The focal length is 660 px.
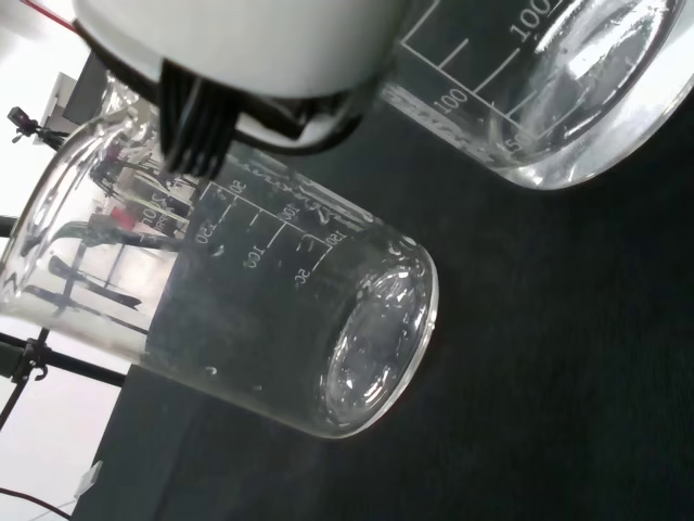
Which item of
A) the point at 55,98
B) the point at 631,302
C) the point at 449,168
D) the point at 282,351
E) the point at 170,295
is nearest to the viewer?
the point at 631,302

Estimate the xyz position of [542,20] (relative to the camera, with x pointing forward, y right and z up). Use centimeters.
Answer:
(11.9, 3.4, 4.3)

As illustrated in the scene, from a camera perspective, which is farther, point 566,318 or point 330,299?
point 330,299

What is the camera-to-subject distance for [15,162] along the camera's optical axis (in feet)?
11.494

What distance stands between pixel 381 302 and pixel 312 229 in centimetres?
3.3

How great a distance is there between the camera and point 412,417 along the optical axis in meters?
0.159

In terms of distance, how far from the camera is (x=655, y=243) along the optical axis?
0.392 feet

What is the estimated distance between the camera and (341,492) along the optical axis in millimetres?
172

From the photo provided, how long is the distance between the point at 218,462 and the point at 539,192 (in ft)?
0.559

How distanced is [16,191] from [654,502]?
3.766 metres

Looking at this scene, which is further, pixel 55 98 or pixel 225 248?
pixel 55 98

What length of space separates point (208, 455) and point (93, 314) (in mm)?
141

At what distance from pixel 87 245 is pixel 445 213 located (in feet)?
0.325

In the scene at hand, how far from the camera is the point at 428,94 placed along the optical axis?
13.6 cm

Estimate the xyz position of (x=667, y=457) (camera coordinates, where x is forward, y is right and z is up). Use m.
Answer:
(0.098, 0.046, -0.029)

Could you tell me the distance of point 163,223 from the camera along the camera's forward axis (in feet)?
0.501

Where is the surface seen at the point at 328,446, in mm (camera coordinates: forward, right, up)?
(189, -6, -53)

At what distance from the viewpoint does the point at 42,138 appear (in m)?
3.610

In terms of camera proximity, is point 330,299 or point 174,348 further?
point 330,299

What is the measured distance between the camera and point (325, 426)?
7.28 inches

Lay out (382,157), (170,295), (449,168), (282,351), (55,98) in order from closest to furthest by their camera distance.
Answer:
(170,295)
(282,351)
(449,168)
(382,157)
(55,98)

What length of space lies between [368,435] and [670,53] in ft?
0.367

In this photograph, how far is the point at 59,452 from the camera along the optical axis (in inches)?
86.20
